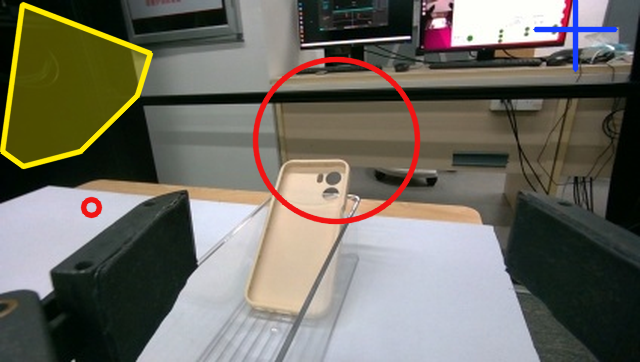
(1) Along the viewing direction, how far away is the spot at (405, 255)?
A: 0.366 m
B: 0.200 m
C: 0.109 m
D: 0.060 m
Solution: A
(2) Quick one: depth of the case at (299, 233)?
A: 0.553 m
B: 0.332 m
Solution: B
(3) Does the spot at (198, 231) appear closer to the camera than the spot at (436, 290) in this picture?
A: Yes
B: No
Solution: B
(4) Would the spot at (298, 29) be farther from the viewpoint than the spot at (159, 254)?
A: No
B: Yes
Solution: B
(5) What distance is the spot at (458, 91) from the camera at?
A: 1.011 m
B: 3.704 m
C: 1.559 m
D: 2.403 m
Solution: A
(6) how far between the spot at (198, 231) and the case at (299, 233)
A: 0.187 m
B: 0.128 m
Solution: A
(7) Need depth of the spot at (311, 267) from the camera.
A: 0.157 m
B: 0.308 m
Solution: B
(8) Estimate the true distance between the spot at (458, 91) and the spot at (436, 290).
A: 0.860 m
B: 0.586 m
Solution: A
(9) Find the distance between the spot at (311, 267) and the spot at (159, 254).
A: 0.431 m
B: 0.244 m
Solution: B
